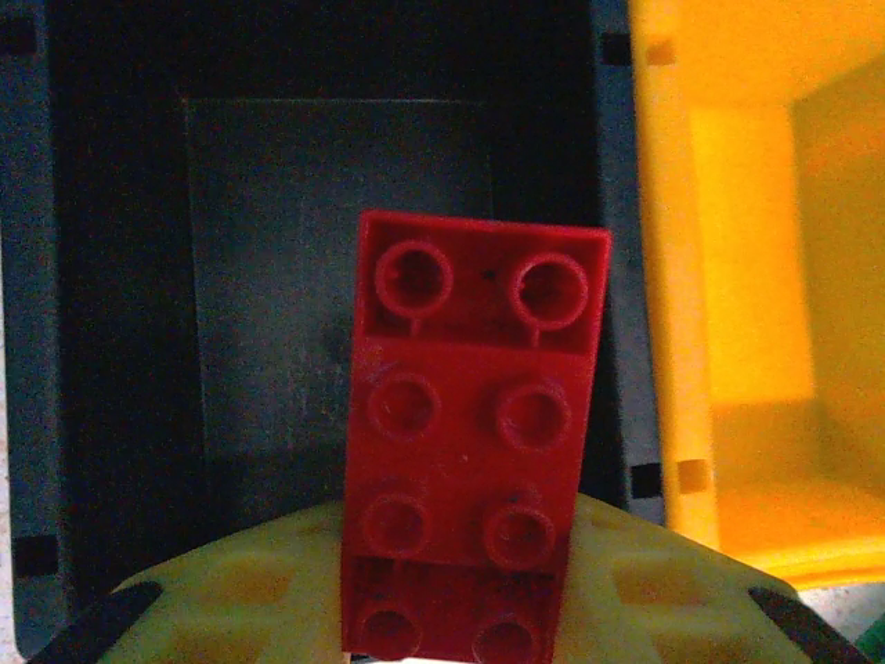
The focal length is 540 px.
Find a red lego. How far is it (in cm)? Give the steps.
Pixel: (480, 311)
Edge pixels: (349, 432), (581, 451)
Span in the image = √((581 − 349)² + (451 − 432)²) = 233 px
Physical span ≈ 3.1 cm
Distance from the camera = focal length × physical span / span in the image = 540 × 3.1 / 233 = 7.2 cm
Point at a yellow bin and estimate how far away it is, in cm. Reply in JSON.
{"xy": [761, 93], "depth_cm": 18.7}
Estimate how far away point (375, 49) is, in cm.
14.9
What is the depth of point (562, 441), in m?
0.07
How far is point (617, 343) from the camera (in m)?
0.11
